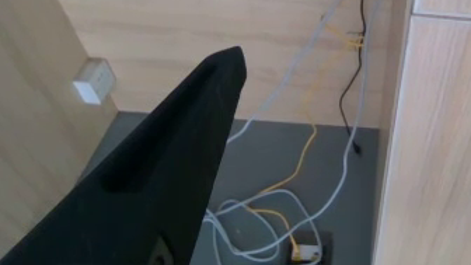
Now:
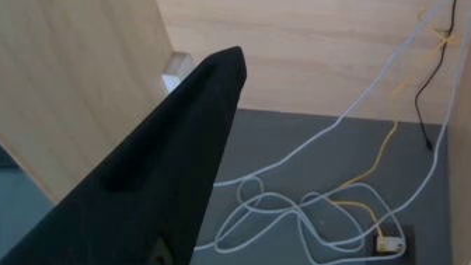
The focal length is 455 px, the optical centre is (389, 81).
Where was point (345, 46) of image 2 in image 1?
[258, 50]
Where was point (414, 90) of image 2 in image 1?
[336, 92]
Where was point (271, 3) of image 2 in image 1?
[177, 8]
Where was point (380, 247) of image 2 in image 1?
[295, 256]
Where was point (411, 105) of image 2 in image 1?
[335, 108]
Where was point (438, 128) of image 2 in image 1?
[366, 131]
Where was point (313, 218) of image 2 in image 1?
[228, 226]
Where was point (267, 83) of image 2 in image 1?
hidden
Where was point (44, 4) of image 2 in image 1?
out of view
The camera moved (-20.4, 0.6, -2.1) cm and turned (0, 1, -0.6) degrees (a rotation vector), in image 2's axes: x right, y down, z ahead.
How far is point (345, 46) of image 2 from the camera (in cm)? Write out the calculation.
Match in image 1: (258, 50)
Lens distortion: small
With the camera's turn undone = (258, 50) rotated by (0, -1, 0.6) degrees = (250, 48)
Disparity in x = 250 - 345 = -95 px
Pixels from centre = 250 - 389 = -139 px
Depth = (focal length · move right - pixels from centre · move ahead) / disparity = (455 · (-20.4) - (-139) · (-2.1)) / (-95) = (-9282 - 291.9) / (-95) = -9573.9 / (-95) = 100.8 cm
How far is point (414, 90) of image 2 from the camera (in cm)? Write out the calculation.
Match in image 1: (336, 92)
Lens distortion: small
With the camera's turn undone = (336, 92) rotated by (0, -1, 0.6) degrees = (328, 91)
Disparity in x = 328 - 414 = -86 px
Pixels from centre = 328 - 389 = -61 px
Depth = (focal length · move right - pixels from centre · move ahead) / disparity = (455 · (-20.4) - (-61) · (-2.1)) / (-86) = (-9282 - 128.1) / (-86) = -9410.1 / (-86) = 109.4 cm
